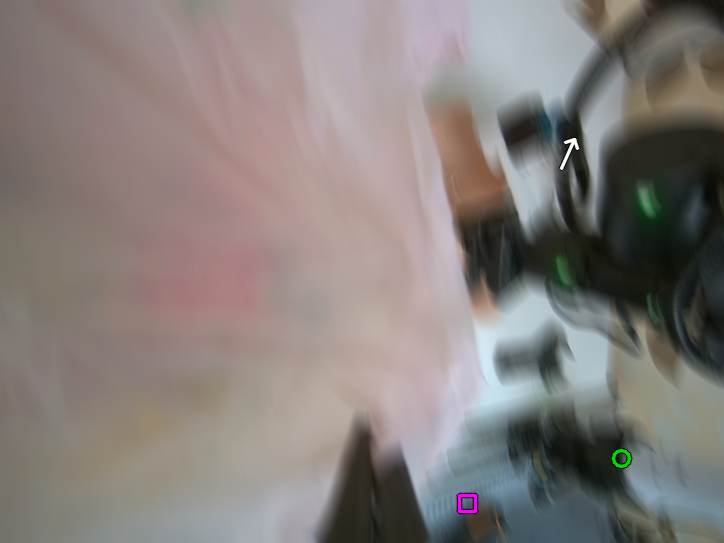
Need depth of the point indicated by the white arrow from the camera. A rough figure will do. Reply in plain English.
The depth is 20 cm.

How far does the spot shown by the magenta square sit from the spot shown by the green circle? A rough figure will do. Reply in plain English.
Around 22 cm.

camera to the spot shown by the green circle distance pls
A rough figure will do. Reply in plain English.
Roughly 39 cm from the viewpoint.

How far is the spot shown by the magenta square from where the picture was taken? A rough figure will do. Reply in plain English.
Its depth is about 44 cm.

